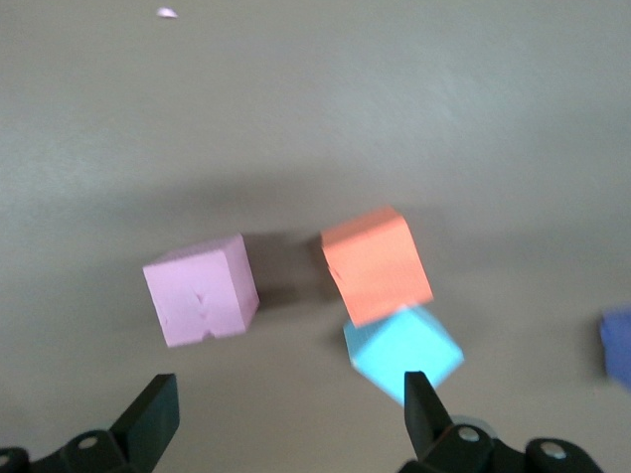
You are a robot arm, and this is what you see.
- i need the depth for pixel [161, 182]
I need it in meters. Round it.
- 0.31 meters
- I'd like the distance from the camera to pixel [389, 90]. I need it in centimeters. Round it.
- 29 centimeters
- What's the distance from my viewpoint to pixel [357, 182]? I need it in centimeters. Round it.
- 31 centimeters
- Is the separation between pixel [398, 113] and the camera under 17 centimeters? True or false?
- false
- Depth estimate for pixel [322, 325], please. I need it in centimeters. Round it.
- 34 centimeters
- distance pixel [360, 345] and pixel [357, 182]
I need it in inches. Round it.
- 5 inches
